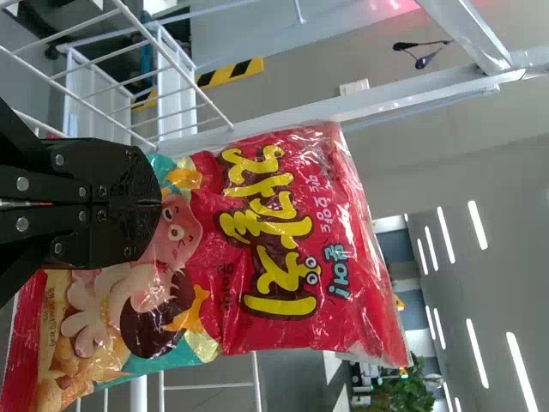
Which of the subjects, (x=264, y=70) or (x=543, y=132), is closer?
(x=543, y=132)

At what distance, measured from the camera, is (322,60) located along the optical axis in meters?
1.489

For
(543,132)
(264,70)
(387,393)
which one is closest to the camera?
(543,132)

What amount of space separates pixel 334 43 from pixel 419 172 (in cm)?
69.0

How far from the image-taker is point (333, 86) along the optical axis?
4.703 feet

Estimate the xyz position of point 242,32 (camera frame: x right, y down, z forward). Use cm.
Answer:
(-15.9, -85.9, 168.9)

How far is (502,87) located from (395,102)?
1.247 metres

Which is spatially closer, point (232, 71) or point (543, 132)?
point (543, 132)

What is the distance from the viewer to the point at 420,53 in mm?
1348

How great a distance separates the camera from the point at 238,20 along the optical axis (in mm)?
1722

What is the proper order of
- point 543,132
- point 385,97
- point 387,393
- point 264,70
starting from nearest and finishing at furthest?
point 385,97 → point 543,132 → point 264,70 → point 387,393

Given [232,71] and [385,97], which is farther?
[232,71]

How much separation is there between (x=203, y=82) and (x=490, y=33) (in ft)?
5.233

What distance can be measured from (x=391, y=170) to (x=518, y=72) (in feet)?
3.484

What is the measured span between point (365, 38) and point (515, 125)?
69.3 centimetres

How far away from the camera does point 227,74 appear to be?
1.618 m

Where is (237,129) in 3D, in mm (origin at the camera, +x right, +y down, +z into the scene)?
(-31, -63, 287)

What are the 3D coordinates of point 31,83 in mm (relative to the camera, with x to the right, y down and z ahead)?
(-922, -452, 1267)

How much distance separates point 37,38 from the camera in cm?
135.6

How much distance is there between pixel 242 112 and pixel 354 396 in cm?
776.2

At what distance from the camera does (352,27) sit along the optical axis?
4.911ft

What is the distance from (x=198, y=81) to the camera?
166.8 centimetres

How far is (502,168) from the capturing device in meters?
1.361
